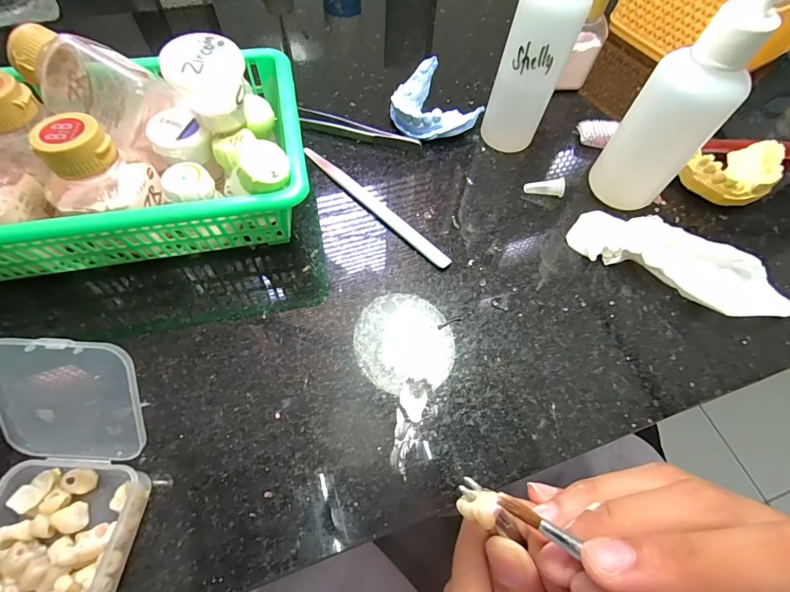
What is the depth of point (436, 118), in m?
0.282
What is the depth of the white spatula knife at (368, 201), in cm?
25.7
